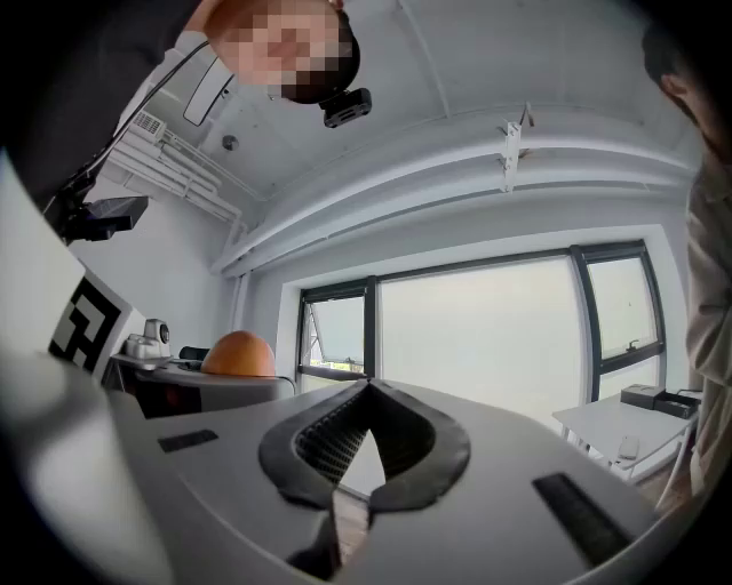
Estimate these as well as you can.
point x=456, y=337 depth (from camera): 45.4 in
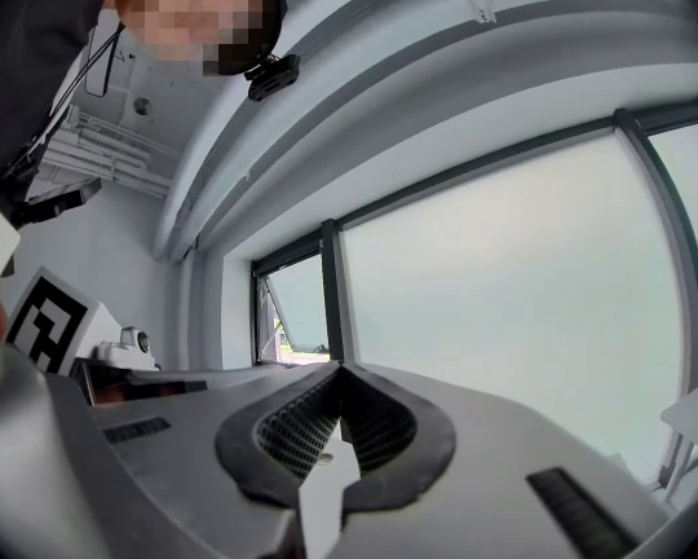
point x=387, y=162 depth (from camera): 26.3 in
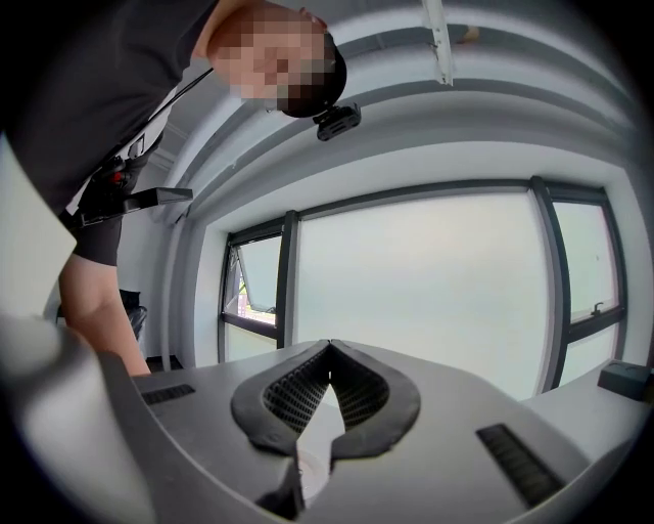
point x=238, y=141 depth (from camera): 25.5 in
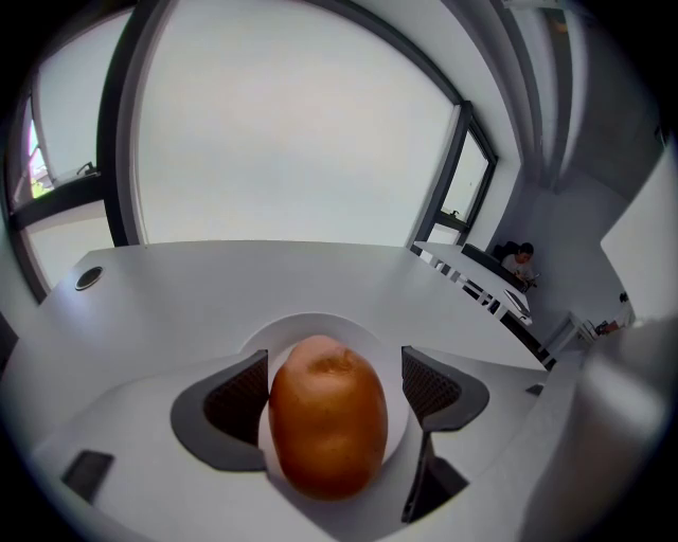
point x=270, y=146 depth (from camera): 18.7 in
